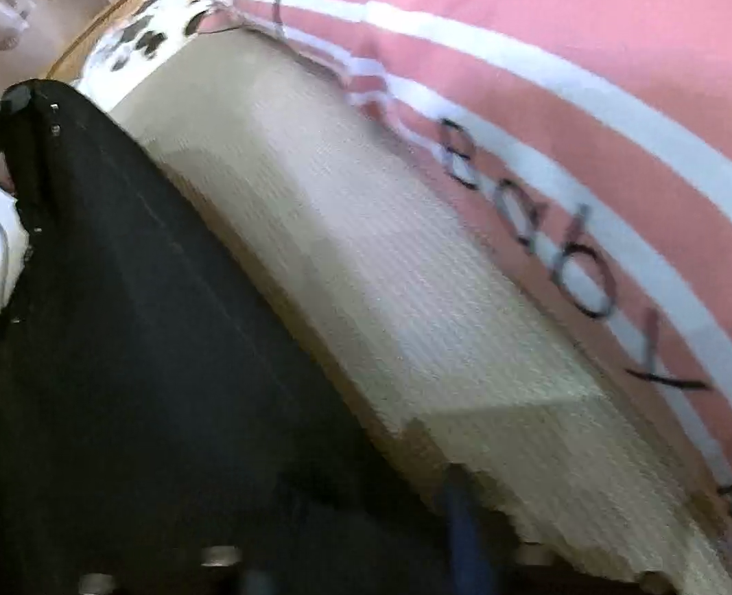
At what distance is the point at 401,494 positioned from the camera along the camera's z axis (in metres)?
0.112

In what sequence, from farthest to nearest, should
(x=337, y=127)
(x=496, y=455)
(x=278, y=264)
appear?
(x=337, y=127) > (x=278, y=264) > (x=496, y=455)

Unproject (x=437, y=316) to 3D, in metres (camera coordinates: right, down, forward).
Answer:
(0.024, 0.006, 0.139)

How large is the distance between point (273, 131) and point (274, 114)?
2.0 centimetres

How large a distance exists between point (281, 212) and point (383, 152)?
5.5 cm

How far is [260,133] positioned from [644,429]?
249 millimetres

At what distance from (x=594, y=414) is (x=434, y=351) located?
2.14 inches

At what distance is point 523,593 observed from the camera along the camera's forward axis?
0.054m

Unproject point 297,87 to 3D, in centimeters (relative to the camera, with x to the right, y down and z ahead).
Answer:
(-4.5, -14.3, 25.7)

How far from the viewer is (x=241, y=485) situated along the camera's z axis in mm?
132

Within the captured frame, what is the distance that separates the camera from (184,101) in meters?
0.353

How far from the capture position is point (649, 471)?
0.090 metres

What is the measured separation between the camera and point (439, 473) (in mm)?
114

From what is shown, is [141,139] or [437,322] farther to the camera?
[141,139]

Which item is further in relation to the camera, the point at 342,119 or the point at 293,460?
the point at 342,119

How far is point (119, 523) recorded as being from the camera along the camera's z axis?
0.146m

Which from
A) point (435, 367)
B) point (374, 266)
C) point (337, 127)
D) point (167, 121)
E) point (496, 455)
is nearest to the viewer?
point (496, 455)

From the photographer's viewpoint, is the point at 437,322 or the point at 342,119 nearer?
the point at 437,322

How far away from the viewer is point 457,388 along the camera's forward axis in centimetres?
12.5

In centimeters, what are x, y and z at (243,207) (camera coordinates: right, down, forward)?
(-6.4, -4.9, 21.3)

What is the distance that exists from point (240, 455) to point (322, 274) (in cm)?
7.6

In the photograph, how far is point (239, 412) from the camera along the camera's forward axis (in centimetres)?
14.4

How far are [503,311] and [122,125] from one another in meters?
0.513
